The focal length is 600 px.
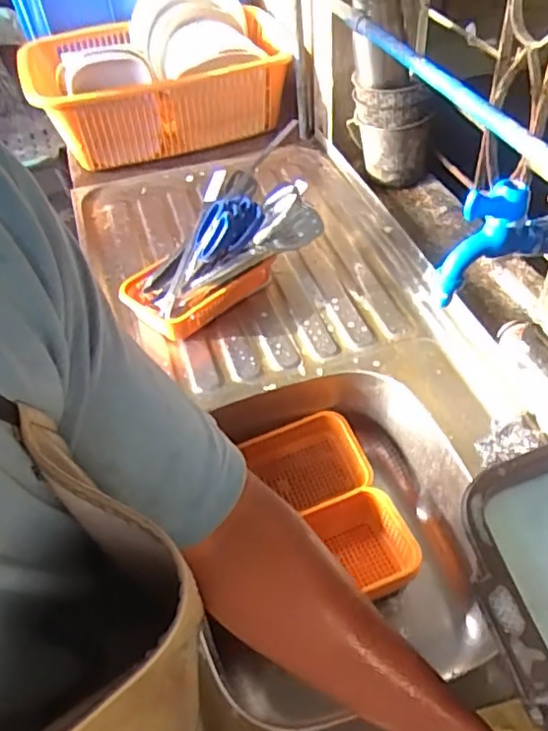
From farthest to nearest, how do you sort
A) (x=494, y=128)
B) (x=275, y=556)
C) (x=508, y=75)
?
(x=508, y=75), (x=494, y=128), (x=275, y=556)

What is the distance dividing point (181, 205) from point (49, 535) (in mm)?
912

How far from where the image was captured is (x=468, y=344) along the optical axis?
2.585 ft

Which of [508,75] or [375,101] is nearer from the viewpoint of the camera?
[508,75]

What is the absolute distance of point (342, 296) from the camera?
34.88 inches

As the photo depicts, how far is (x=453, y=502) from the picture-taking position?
73.8 cm

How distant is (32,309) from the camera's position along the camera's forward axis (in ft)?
0.900

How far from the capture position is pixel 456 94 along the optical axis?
0.658m

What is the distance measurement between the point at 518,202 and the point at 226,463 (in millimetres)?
282

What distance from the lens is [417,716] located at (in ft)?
1.354

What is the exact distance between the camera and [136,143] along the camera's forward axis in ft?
3.735

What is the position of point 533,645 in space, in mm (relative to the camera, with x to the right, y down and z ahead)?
(168, 181, 381)

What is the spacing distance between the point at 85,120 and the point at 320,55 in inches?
16.47

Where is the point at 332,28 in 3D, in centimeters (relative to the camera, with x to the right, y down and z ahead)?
(9.2, -52.5, 93.9)

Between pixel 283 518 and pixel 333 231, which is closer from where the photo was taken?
pixel 283 518

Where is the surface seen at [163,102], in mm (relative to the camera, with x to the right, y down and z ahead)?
(-207, -493, 1146)

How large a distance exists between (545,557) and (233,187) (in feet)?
2.165

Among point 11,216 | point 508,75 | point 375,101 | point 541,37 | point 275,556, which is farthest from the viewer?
point 375,101

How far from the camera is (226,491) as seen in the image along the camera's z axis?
0.398 meters

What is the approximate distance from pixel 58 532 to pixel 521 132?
0.557 m

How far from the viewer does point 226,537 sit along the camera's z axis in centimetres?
43.5

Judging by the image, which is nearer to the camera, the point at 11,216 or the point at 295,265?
the point at 11,216

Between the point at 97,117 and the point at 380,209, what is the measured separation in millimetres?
514
